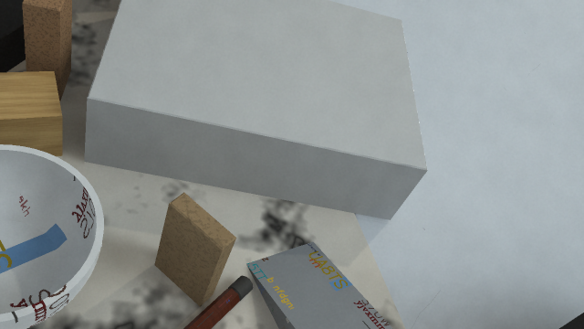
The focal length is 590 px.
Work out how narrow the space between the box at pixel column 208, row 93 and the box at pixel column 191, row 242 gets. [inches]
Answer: 2
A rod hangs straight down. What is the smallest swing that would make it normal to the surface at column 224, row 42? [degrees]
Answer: 0
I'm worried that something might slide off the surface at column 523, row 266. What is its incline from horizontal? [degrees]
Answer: 0
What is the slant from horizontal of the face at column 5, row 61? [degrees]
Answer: 90
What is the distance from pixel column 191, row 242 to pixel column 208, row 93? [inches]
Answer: 4
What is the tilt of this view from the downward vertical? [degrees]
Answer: 43
